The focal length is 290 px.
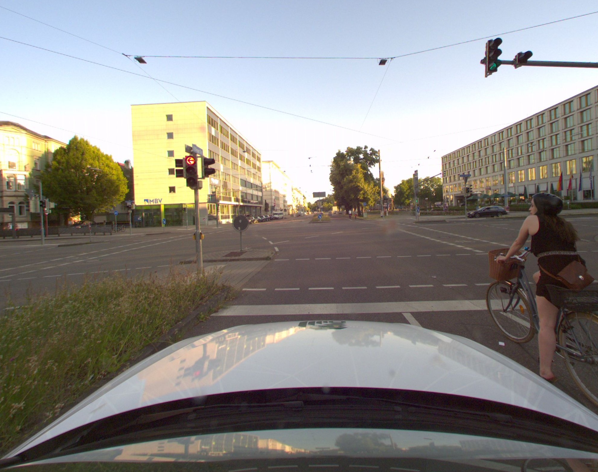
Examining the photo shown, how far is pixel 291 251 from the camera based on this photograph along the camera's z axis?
1188cm

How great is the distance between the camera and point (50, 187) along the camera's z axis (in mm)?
44731

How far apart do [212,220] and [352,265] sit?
5296 centimetres

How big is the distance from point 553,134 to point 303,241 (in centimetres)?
7630

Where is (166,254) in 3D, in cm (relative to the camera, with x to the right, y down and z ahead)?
(-595, 78, 1385)

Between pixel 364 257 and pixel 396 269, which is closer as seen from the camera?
pixel 396 269

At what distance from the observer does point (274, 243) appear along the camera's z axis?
1541 centimetres

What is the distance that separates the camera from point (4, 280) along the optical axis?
9963 millimetres

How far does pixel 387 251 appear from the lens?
36.5ft

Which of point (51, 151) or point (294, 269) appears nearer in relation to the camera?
point (294, 269)

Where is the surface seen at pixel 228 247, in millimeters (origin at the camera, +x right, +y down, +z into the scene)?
(-3414, 523, 14777)

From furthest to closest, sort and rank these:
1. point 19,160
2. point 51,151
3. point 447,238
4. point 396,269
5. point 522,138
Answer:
point 522,138 → point 51,151 → point 19,160 → point 447,238 → point 396,269

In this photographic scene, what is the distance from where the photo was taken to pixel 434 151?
67.1 feet

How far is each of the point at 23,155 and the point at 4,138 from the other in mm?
3114

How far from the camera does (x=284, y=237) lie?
18.3 meters

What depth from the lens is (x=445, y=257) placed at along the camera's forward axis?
29.9 feet

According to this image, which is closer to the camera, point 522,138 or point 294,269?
point 294,269

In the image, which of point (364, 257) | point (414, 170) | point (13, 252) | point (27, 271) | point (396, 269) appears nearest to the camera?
point (396, 269)

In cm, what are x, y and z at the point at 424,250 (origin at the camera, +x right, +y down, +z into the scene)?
(485, 55, 1088)

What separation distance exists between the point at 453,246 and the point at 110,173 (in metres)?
55.6

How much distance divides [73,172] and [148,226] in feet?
46.2

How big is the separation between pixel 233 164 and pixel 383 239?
60655 mm

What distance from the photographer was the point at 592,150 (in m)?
51.3
